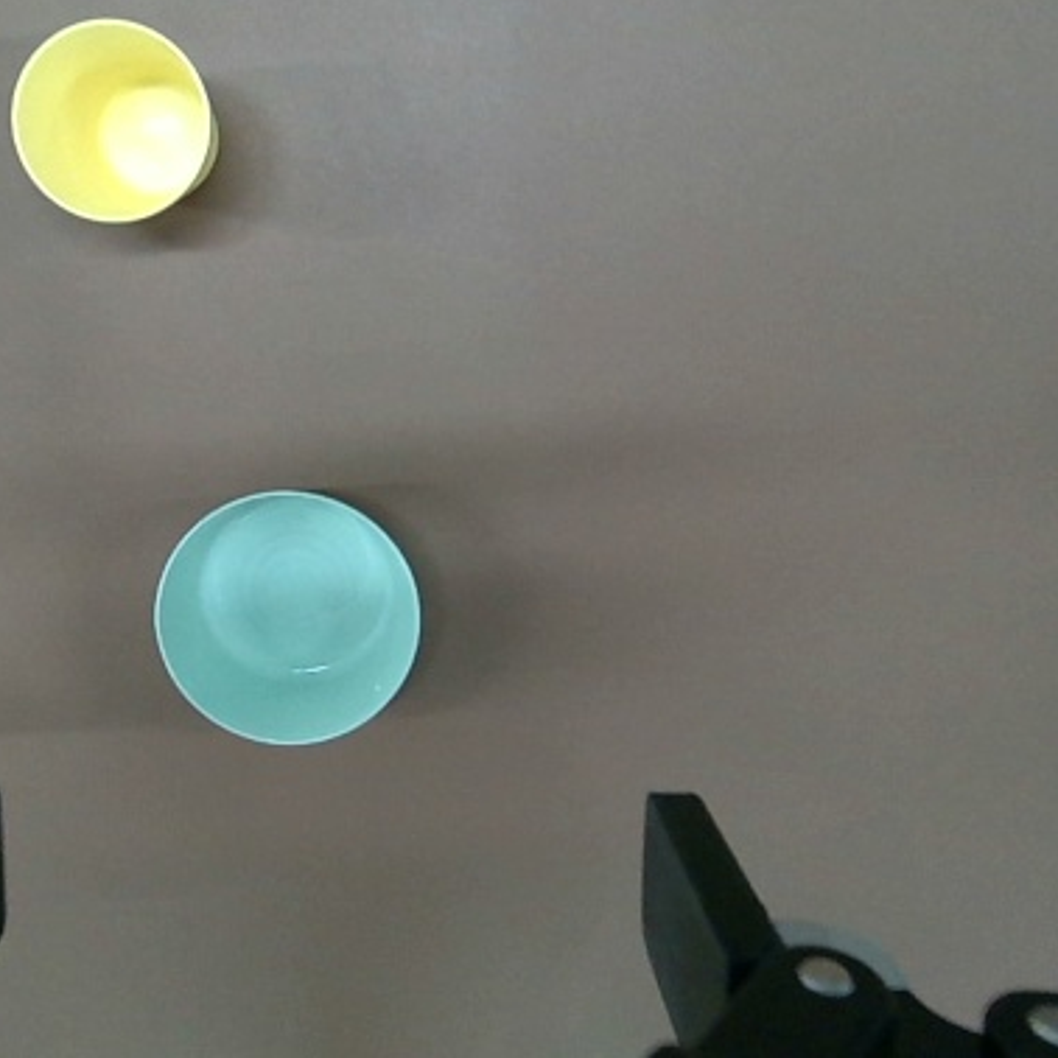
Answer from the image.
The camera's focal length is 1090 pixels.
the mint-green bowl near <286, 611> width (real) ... 0.12 meters
